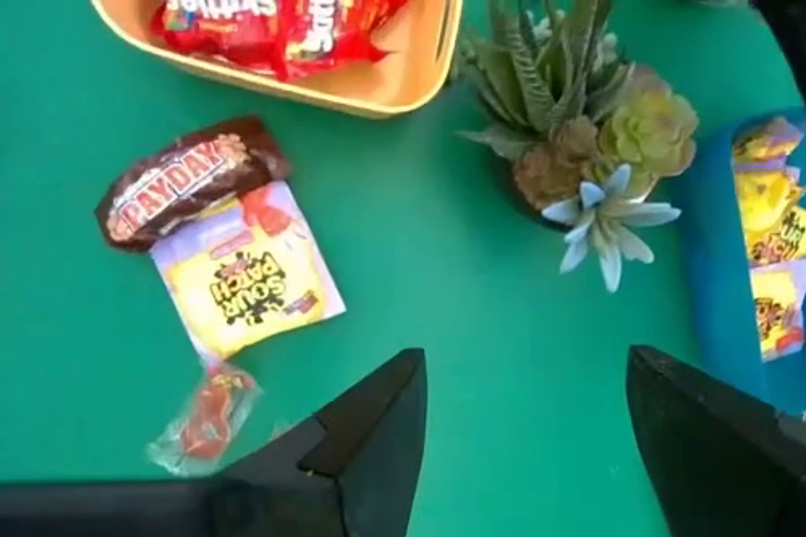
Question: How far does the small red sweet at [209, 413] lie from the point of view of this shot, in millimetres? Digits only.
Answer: 288

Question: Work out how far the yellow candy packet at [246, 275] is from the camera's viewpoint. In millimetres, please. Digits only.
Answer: 284

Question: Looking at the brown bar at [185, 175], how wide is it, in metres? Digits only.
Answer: 0.034

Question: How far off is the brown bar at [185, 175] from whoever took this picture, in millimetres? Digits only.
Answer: 258

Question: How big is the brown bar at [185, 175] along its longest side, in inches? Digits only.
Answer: 3.8

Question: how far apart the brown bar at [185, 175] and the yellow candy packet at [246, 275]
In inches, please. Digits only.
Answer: 2.3

